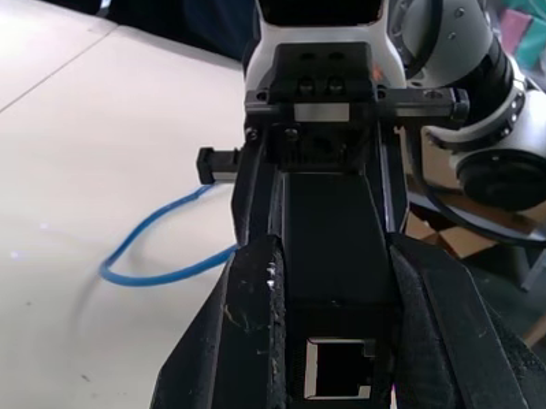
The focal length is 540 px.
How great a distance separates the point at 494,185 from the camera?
0.332 metres

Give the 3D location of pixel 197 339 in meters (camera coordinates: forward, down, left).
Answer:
(0.069, 0.017, 0.010)

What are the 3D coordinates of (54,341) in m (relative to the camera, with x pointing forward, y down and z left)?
(0.281, 0.072, 0.114)

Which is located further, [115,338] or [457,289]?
[115,338]

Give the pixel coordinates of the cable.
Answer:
(151,279)

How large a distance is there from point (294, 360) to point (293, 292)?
11 millimetres

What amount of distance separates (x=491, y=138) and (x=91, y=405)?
0.858 feet

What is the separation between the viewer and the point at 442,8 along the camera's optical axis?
24.9 centimetres

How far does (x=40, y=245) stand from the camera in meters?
0.335

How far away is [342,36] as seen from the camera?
0.177m

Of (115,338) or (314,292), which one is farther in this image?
(115,338)

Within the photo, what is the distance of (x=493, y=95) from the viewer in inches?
11.70

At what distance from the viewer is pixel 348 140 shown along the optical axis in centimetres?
16.9

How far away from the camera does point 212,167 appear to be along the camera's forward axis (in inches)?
8.74

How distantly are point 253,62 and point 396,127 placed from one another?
5.6cm

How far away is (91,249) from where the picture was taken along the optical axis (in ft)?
1.131

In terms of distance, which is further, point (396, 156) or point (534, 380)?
point (396, 156)

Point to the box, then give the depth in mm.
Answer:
[335,330], 83 mm

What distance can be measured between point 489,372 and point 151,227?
0.337 metres
